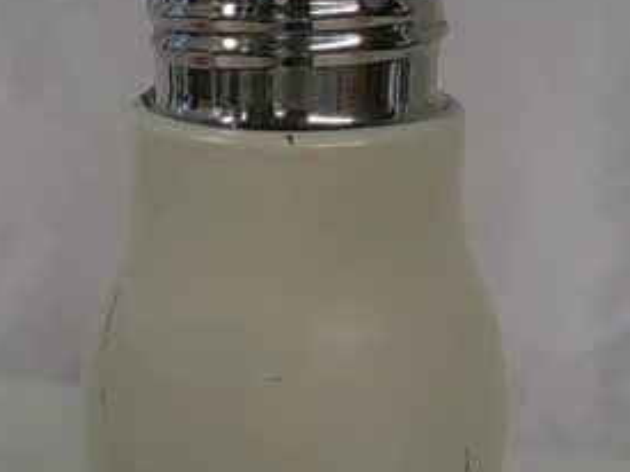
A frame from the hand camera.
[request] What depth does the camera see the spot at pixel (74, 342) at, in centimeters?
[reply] 55.9 cm
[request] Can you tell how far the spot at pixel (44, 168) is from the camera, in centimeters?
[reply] 53.4 cm
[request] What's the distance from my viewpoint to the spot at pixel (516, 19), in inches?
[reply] 18.8 in
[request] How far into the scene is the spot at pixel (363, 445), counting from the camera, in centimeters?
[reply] 11.9 cm
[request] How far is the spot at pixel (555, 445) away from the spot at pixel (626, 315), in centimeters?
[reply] 8.9 cm
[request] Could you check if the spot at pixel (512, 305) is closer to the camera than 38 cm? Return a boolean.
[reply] false
